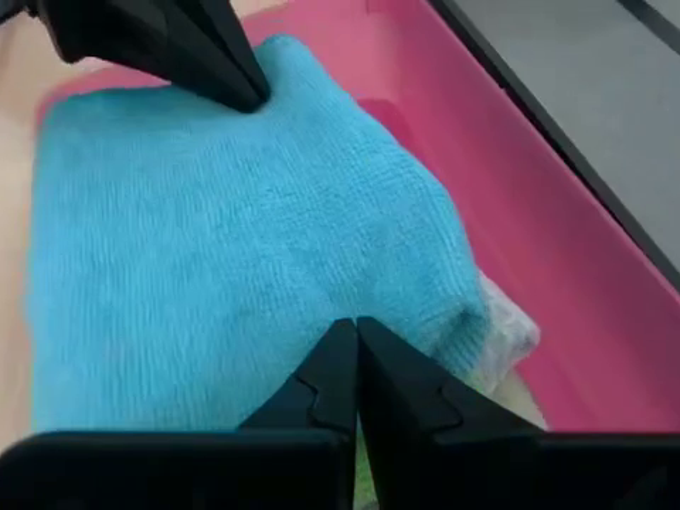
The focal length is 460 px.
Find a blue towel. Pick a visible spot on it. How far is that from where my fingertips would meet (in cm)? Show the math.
Where the fingertips would meet: pixel (352, 336), depth ≈ 10.9 cm
Blue towel: pixel (235, 227), depth ≈ 13.9 cm
Ahead = object depth − fingertip depth = 13.9 − 10.9 = 3.0 cm
Right of the fingertips ≈ -3.2 cm
Down from the fingertips ≈ -2.8 cm
Total distance = √(ahead² + right² + down²) = √(3.0² + (-3.2)² + (-2.8)²) = 5.2 cm
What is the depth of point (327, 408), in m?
0.064
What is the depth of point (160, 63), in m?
0.173
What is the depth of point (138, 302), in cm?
12.9
